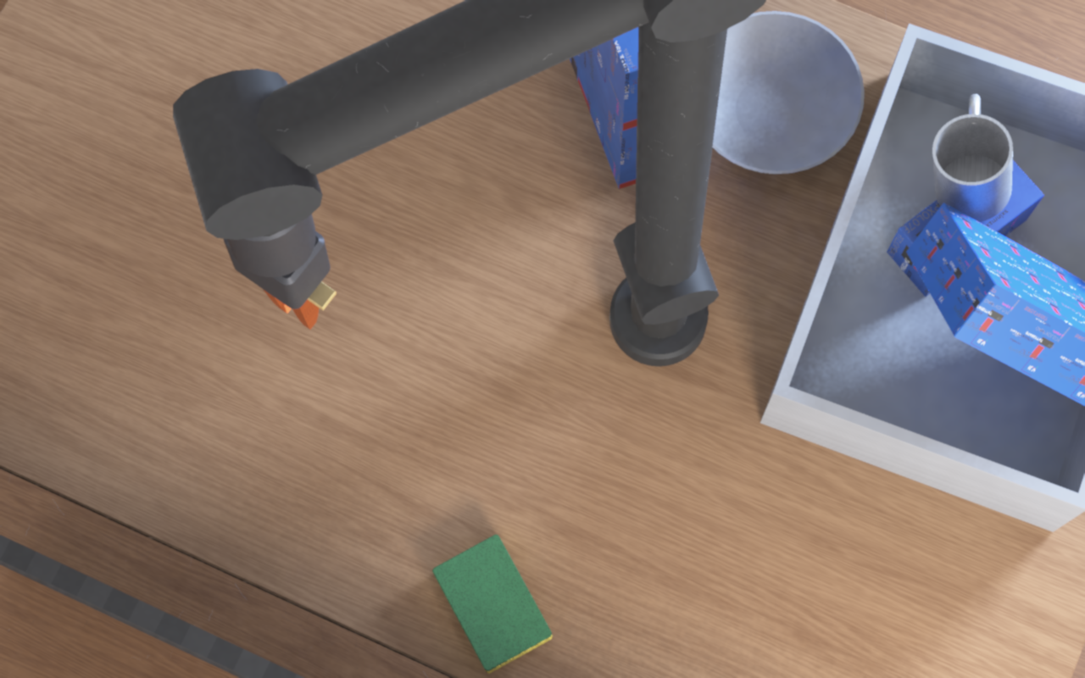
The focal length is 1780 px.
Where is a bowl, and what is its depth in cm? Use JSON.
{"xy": [786, 94], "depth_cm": 184.7}
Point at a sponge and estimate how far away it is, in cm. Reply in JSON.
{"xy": [492, 603], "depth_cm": 168.4}
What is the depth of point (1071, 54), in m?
2.795
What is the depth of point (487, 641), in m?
1.675
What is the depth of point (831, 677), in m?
1.687
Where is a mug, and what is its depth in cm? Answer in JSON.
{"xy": [973, 160], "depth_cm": 173.6}
